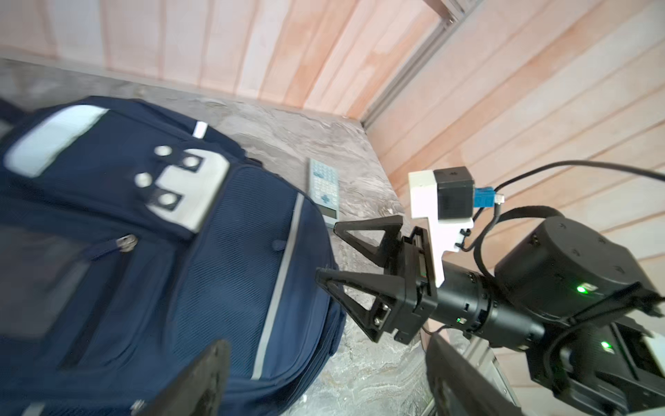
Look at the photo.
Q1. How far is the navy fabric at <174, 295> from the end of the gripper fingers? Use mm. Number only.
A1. 191

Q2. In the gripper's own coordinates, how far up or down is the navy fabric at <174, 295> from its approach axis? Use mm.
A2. down: 75

